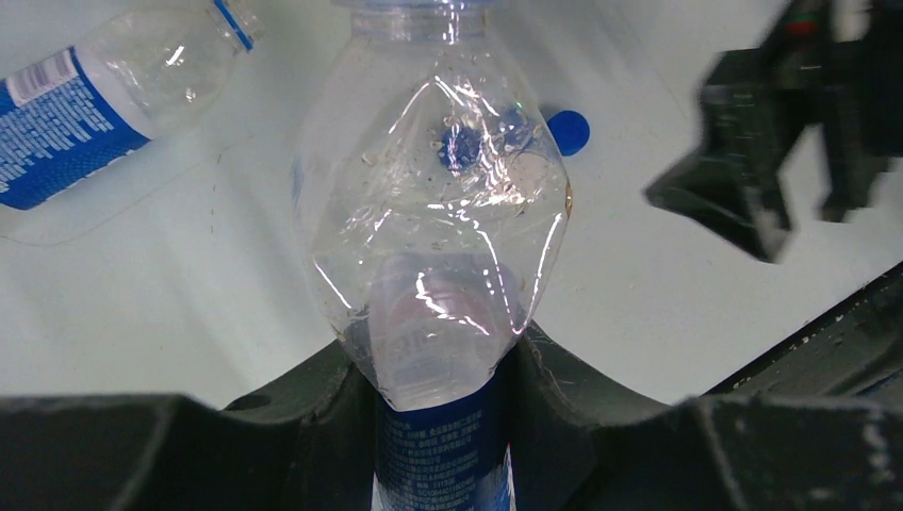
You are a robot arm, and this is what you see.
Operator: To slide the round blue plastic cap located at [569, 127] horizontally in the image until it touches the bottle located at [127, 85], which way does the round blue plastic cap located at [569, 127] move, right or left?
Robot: left
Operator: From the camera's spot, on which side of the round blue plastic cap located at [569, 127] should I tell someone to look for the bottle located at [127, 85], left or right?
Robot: left
